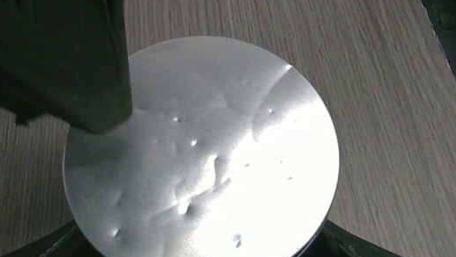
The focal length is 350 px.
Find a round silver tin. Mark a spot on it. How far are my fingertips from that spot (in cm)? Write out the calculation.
Where the fingertips would meet: pixel (204, 215), depth: about 14.9 cm
Round silver tin: pixel (205, 195), depth: about 9.4 cm
Forward = object depth - fingertip depth = 9.4 - 14.9 = -5.5 cm
Right of the fingertips: about 0.1 cm
Down from the fingertips: about -1.2 cm
Straight-line distance = sqrt(forward^2 + right^2 + down^2) = sqrt((-5.5)^2 + 0.1^2 + (-1.2)^2) = 5.6 cm
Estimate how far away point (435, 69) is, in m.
0.186
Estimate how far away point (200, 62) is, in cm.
11.0
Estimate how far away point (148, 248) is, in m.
0.090
